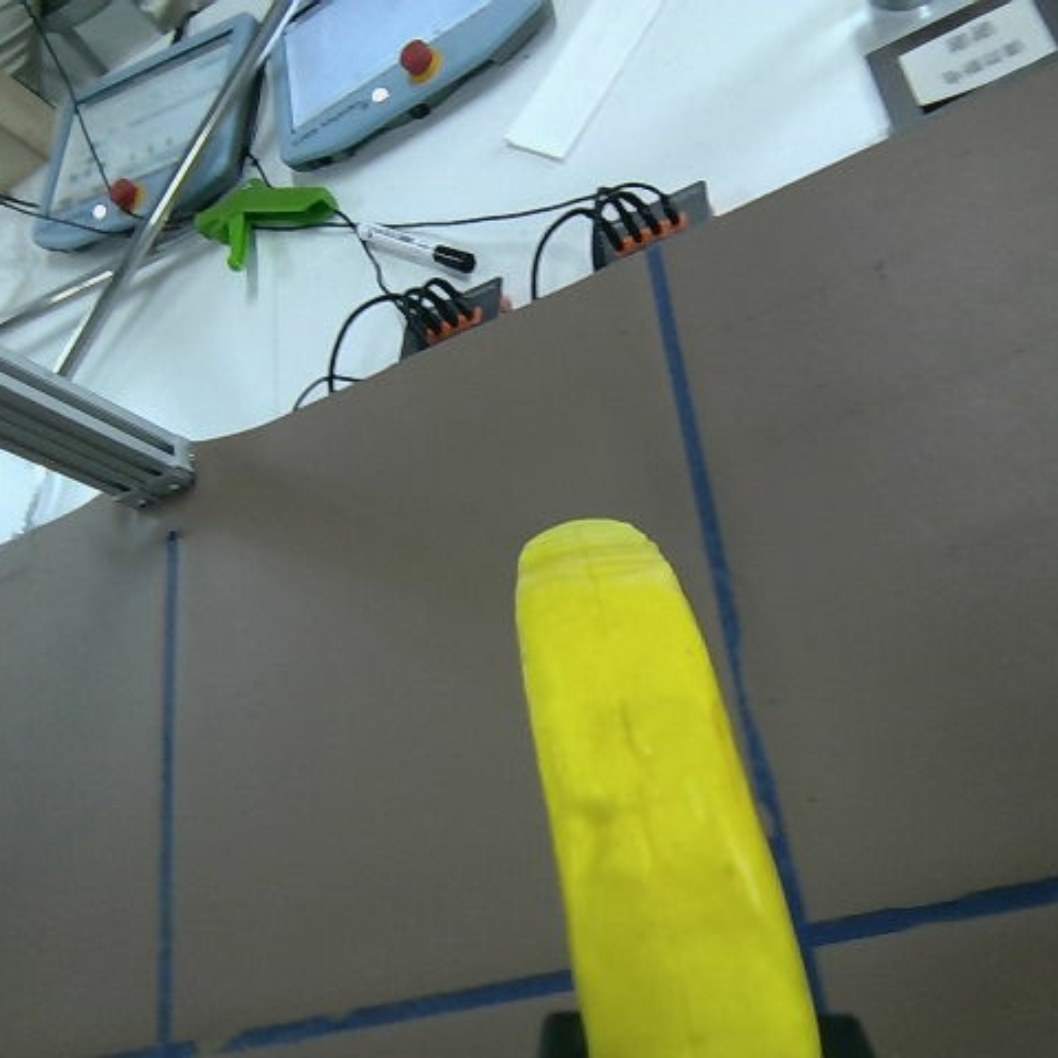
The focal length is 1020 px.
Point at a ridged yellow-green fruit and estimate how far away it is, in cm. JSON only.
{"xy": [686, 964], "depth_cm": 11.2}
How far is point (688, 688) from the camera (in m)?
0.131
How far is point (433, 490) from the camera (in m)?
0.655
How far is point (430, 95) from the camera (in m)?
0.921
